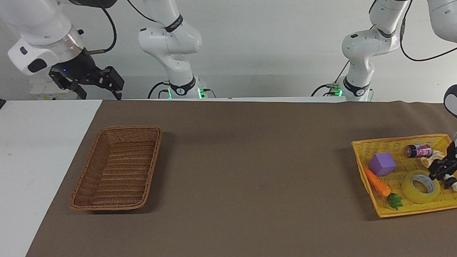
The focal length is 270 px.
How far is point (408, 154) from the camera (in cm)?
105.4
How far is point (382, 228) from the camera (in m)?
0.91
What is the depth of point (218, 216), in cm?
92.6
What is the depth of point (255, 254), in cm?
85.3
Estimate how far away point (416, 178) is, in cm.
98.2
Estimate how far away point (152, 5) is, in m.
0.96
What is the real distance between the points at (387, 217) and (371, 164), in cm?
19.9
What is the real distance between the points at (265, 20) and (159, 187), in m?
1.12
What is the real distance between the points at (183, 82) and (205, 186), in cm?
53.6
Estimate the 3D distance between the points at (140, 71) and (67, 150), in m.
0.93
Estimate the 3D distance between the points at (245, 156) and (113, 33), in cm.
120.3
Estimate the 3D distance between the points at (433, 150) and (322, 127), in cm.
42.6
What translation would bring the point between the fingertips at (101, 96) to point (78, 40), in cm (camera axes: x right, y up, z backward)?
5.2, 8.0, 16.5
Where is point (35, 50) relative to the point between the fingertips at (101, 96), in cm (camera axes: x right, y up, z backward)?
0.0, 4.3, 20.7
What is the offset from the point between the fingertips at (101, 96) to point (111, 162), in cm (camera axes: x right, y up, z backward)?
-14.2, -18.1, -29.8
